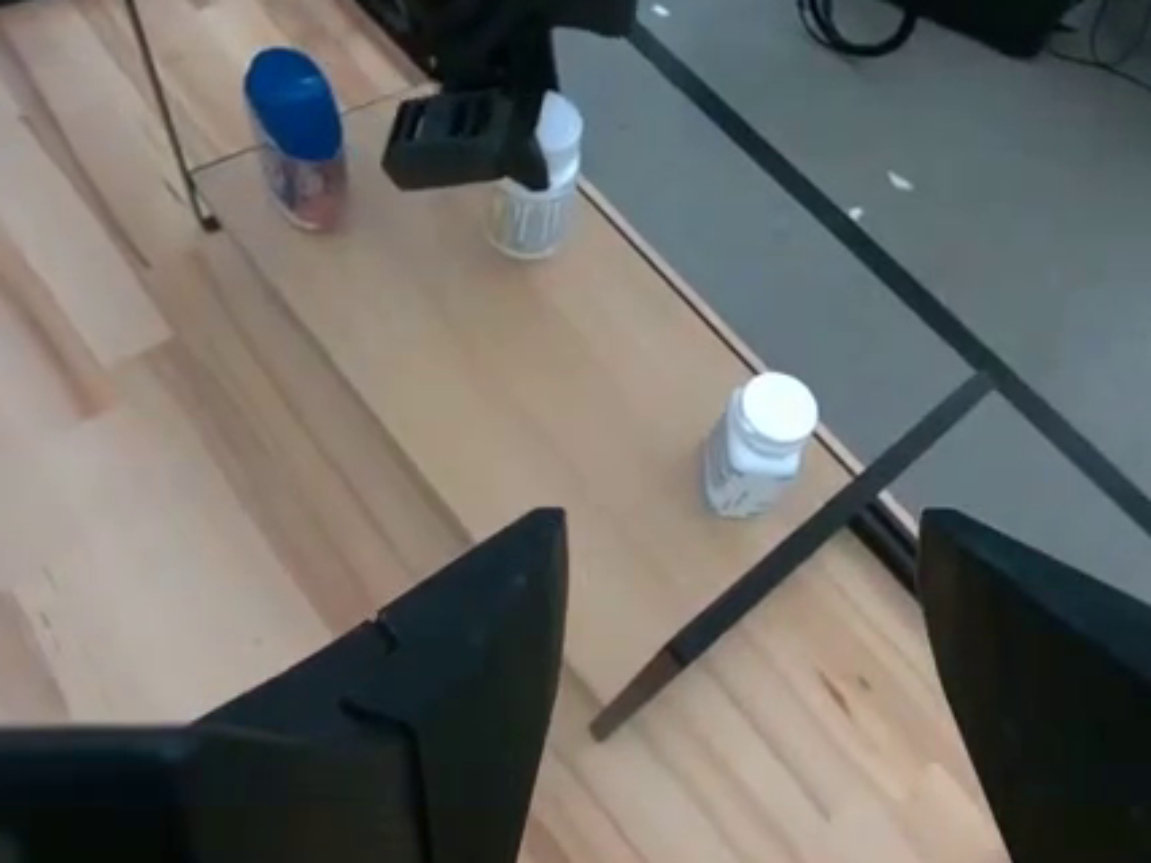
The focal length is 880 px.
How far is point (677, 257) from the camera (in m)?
1.739
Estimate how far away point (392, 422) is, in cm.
47.2
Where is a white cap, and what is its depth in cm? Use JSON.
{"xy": [780, 411], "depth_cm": 42.5}
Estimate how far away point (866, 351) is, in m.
1.717
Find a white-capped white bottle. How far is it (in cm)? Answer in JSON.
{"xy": [529, 211], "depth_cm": 48.6}
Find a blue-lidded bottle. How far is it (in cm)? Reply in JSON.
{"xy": [289, 101], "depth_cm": 44.8}
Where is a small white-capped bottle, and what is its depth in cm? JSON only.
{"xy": [750, 457], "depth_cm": 43.3}
